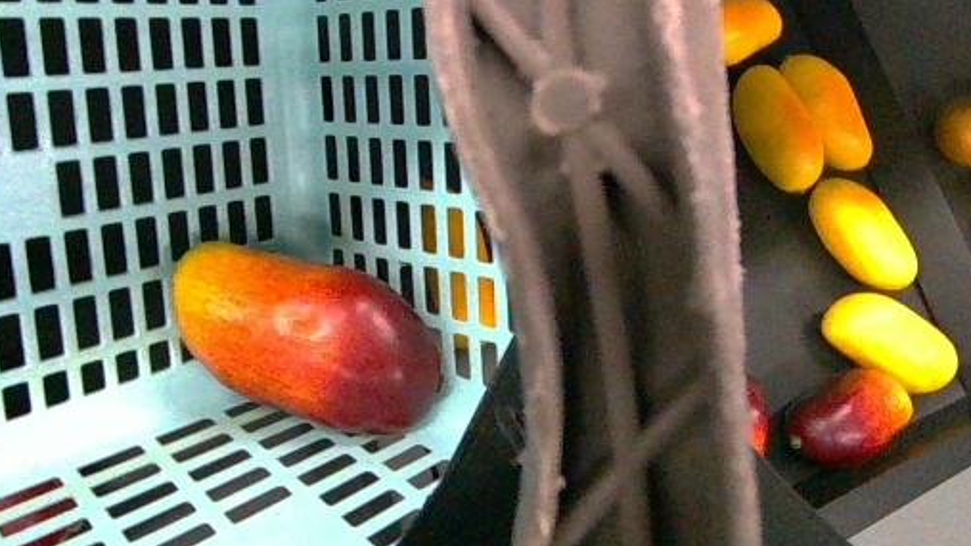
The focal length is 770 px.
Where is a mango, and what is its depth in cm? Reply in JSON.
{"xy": [782, 136], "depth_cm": 63.5}
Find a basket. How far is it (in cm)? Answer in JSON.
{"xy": [156, 31], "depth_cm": 31.2}
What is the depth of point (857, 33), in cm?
71.8
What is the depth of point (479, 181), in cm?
7.8
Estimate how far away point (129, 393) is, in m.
0.304
